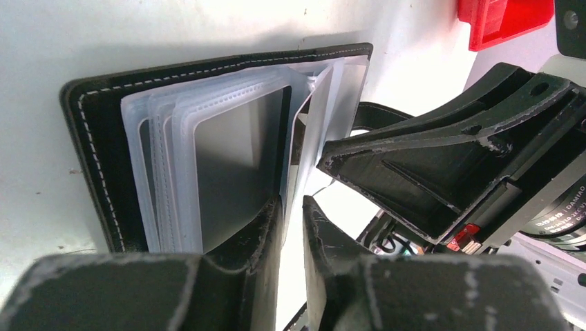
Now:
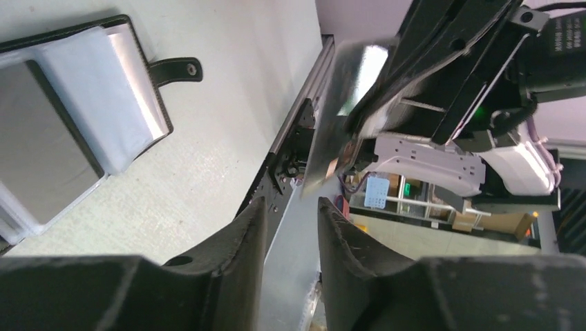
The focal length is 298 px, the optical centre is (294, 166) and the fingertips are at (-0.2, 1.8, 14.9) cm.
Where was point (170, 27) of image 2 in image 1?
[385, 67]
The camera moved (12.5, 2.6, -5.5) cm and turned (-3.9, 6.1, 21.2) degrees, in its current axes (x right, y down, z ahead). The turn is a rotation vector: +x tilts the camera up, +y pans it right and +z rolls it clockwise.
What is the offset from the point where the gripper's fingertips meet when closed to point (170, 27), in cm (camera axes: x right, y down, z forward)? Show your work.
Match in image 1: (385, 67)
Lens distortion: small
Corrected for the turn = (385, 67) rotated by (3.9, -6.1, -21.2) degrees = (308, 26)
Parallax in x = 308 - 170 = 138 px
Pixels from centre = 308 - 294 = 14 px
Depth = (focal length * move right - pixels from centre * move ahead) / parallax = (298 * 12.5 - 14 * (-5.5)) / 138 = (3725 - (-77)) / 138 = 3802 / 138 = 27.6 cm
Right of the camera ~ -11.6 cm
Down from the camera ~ -13.0 cm
Offset = (right, down, depth) - fingertips = (-11.6, -13.0, 27.6) - (-0.2, 1.8, 14.9) = (-11.4, -14.8, 12.7) cm
Would closing now pinch that exact spot? no
